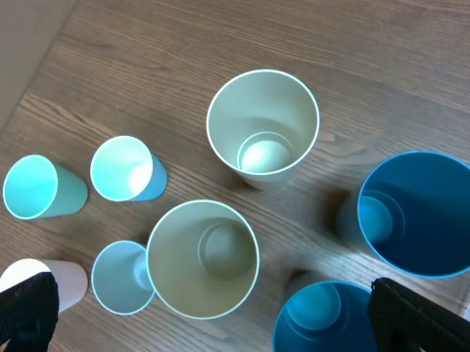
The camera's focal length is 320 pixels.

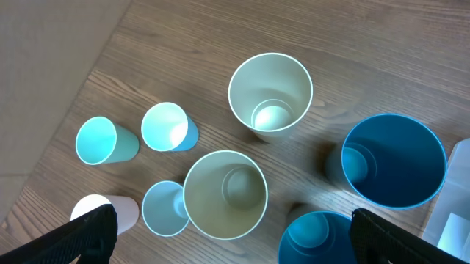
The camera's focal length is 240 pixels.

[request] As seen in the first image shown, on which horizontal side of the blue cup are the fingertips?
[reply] Right.
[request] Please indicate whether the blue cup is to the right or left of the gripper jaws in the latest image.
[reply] Left.
